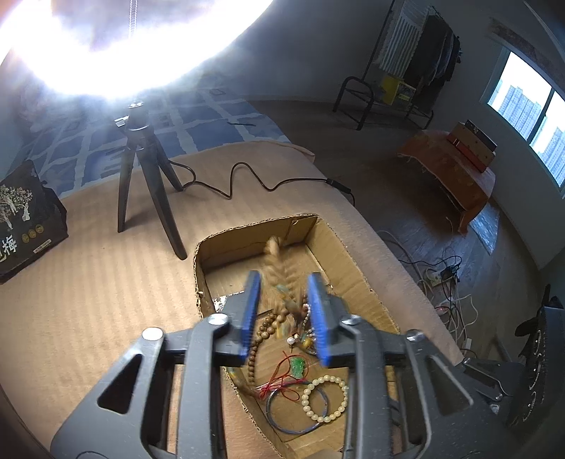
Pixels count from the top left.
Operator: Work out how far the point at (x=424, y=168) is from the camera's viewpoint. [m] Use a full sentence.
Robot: Along the camera's viewing axis, the point at (x=424, y=168) is 1.316m out.
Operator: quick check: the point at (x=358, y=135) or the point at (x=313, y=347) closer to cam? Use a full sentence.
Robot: Between the point at (x=358, y=135) and the point at (x=313, y=347), the one that comes first in depth is the point at (x=313, y=347).
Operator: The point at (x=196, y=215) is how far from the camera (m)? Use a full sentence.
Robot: From where the picture was taken, the point at (x=196, y=215) is about 0.319m away.
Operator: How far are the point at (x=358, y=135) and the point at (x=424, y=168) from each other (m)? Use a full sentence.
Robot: From the point at (x=358, y=135) to the point at (x=424, y=168) it is 0.557m.
